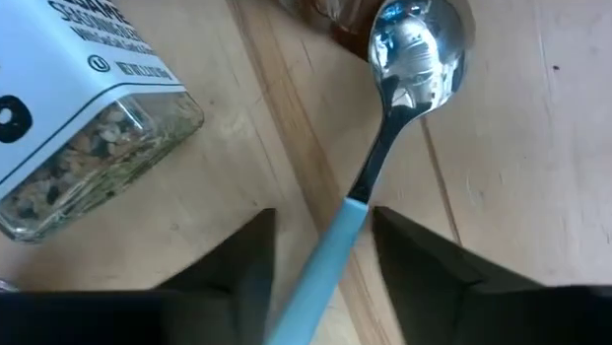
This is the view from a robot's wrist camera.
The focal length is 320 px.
The estimated depth of the blue-handled spoon @ (x=371, y=170) from the camera is 3.5 inches.
The segment joining the blue-handled spoon @ (x=371, y=170) and the point at (x=317, y=58) has a length of 1.4 inches.
By my estimate, the point at (x=251, y=76) is 3.7 inches from the camera.
The camera is separated from the point at (x=317, y=58) by 3.6 inches.
Seen from the camera, the point at (x=312, y=138) lies at a depth of 3.9 inches.
